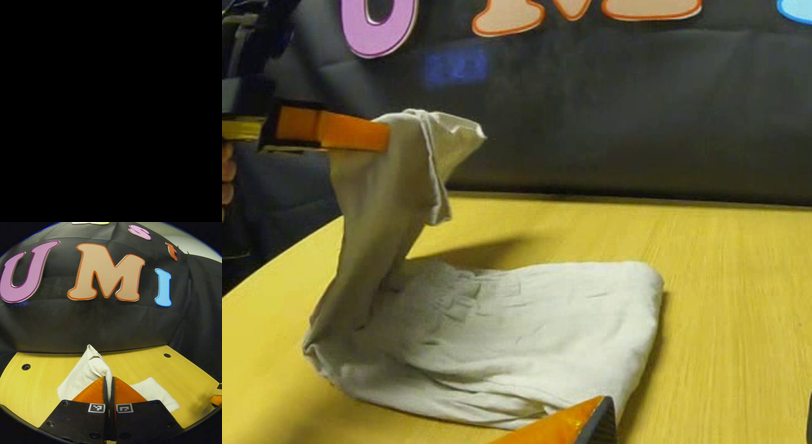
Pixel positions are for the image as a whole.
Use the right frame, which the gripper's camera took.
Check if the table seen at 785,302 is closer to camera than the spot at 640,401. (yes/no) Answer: No.
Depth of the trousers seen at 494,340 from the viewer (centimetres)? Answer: 36.8 centimetres.
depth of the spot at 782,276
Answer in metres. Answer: 0.392 metres.
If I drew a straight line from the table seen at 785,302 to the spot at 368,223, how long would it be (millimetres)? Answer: 450 millimetres.
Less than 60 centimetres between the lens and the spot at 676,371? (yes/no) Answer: Yes.
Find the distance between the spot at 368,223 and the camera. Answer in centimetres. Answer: 40.4 centimetres.
